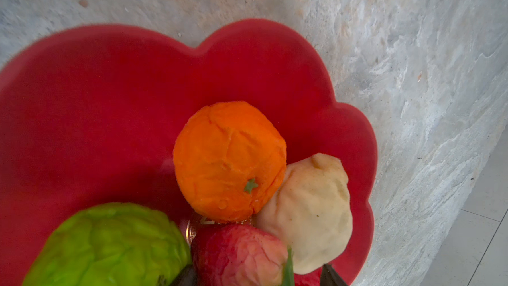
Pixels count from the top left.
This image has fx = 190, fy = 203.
> If the gripper closed right now aiming at the green ball at (107,263), on which side of the green ball at (107,263), from the camera's view, would the gripper close, right or left?
(A) left
(B) right
(B) right
> Would a block dropped immediately to the image-right of the green ball at (107,263) crowd the space between the green ball at (107,263) and the red-pink fruit at (238,255)?
(A) no
(B) yes
(B) yes
